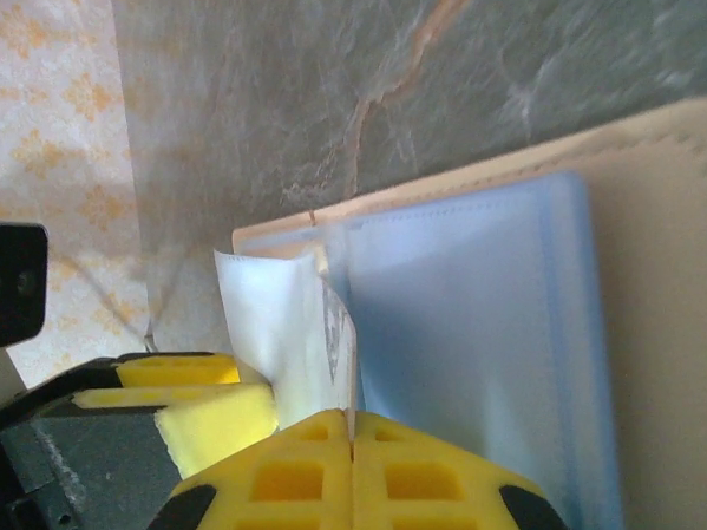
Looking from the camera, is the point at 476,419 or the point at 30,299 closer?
the point at 476,419

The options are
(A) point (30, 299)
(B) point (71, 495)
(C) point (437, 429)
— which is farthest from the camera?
(A) point (30, 299)

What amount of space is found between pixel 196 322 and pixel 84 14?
19.51 inches

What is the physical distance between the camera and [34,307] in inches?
6.61

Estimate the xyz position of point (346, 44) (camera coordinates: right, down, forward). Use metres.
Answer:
(-0.002, -0.054, 0.111)

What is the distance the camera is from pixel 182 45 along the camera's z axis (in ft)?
0.831

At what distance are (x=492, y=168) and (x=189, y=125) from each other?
0.226 m

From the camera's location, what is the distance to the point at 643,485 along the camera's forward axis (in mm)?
62

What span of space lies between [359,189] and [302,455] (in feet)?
0.211

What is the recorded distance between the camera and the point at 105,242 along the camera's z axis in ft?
2.002

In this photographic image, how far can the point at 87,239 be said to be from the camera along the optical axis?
0.599 meters

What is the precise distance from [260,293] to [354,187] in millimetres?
55

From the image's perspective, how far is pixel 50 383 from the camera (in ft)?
0.555

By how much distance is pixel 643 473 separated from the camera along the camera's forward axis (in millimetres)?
62

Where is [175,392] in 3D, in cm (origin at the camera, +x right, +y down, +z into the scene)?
(-5.8, 4.1, 14.9)

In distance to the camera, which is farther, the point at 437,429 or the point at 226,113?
the point at 226,113

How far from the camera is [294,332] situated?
0.144m

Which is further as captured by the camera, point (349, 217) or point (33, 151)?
point (33, 151)

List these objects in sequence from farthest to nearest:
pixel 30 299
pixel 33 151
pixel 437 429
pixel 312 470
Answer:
pixel 33 151, pixel 30 299, pixel 437 429, pixel 312 470

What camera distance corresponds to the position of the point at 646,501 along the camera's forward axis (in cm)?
6.2

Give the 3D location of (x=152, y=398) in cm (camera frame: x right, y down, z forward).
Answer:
(-6.3, 4.2, 14.5)

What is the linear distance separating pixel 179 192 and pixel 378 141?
23.7cm

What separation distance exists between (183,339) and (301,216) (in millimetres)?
264
